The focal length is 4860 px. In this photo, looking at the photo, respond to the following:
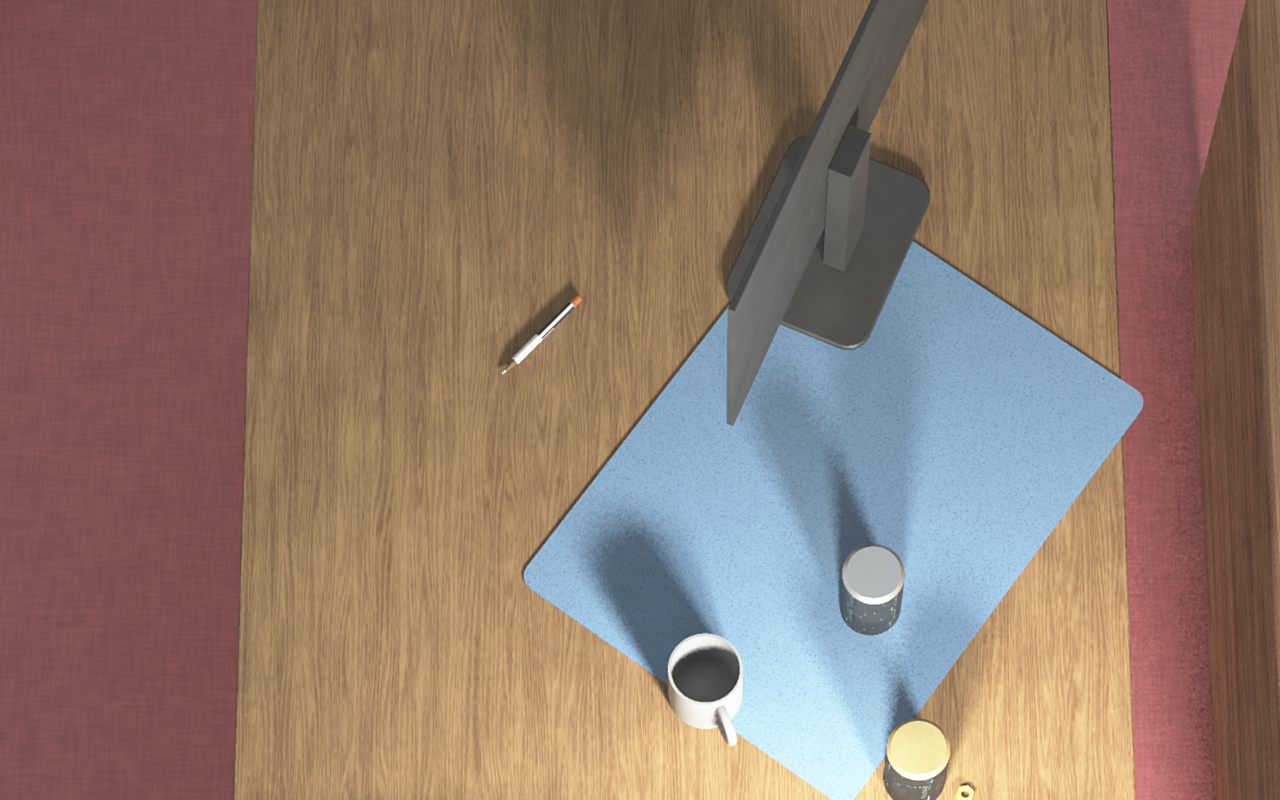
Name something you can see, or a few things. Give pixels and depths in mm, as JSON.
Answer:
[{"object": "pen", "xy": [544, 331], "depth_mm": 5336}]

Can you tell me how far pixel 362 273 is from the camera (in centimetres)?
537.2

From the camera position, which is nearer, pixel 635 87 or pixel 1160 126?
pixel 635 87

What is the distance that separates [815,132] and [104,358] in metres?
1.642

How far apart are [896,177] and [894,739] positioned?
68.7 cm

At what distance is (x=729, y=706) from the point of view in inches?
202.31

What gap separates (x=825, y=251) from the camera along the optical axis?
532.0 centimetres

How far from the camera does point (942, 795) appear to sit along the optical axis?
516.0 cm

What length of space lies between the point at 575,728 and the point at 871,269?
613mm

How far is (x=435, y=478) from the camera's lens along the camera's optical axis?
17.352ft

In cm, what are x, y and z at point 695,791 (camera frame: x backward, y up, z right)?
(-516.5, -41.6, 5.9)

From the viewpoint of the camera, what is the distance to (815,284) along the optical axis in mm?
5347

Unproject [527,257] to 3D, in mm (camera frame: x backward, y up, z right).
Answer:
(-5376, 158, -124)

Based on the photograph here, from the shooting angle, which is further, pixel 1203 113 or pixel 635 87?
pixel 1203 113

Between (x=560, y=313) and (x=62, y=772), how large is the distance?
3.772 feet

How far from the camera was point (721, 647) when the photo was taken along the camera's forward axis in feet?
16.902

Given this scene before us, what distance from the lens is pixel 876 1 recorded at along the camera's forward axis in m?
4.979
